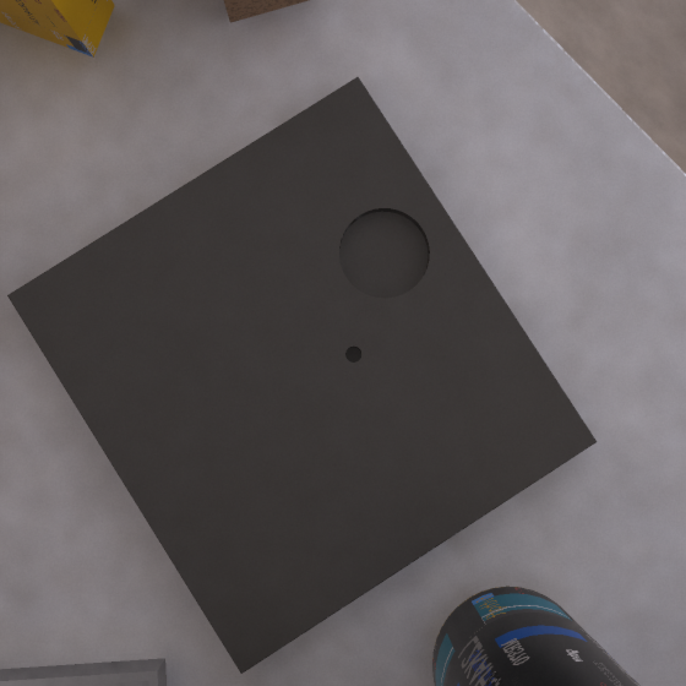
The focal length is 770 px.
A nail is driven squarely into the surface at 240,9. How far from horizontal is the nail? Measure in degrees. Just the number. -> 0
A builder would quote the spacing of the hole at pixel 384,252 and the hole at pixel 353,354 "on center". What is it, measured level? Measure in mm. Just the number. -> 45
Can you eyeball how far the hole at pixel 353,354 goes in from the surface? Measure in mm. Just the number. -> 7
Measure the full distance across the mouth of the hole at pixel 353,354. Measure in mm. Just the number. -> 7
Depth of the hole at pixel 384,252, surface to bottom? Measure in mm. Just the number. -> 6
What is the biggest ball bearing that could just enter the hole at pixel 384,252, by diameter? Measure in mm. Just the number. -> 39
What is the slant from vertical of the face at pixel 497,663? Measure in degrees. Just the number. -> 0
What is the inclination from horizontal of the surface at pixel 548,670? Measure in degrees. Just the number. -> 90
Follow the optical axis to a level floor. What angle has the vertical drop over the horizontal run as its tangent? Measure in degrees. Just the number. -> 87
